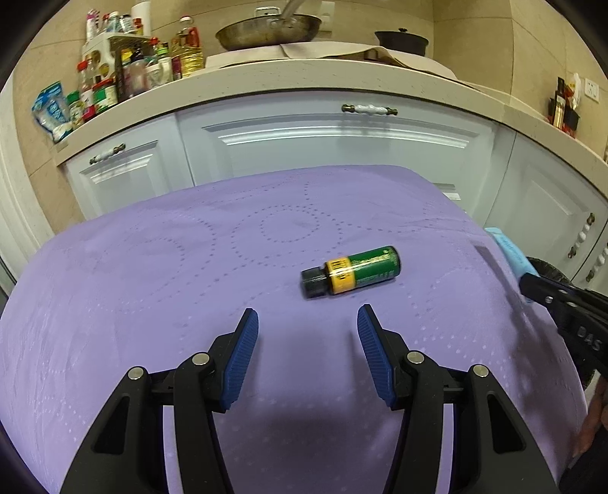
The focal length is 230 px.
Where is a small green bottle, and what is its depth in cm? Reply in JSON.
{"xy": [341, 275], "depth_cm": 15.4}
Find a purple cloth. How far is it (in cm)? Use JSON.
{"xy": [142, 284], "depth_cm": 17.4}
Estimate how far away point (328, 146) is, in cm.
45.7
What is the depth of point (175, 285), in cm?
17.4
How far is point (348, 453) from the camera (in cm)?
8.8
